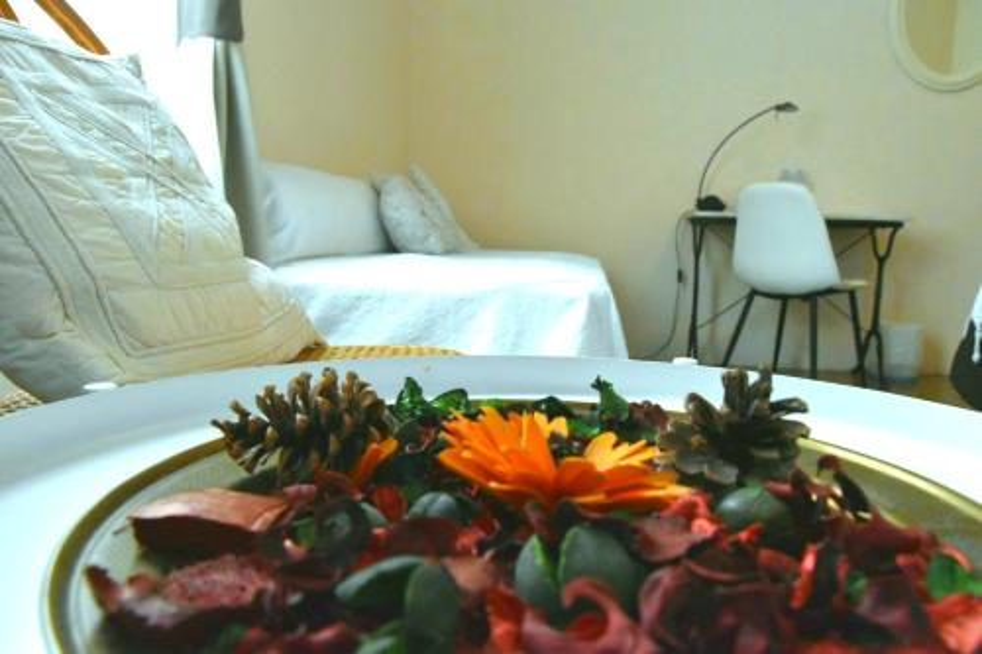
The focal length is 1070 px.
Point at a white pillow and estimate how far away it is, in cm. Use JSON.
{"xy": [321, 215], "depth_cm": 410.5}
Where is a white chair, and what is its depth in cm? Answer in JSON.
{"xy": [788, 262], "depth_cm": 469.7}
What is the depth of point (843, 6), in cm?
541.1
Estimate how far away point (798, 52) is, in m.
5.463
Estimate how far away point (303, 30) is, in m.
4.720
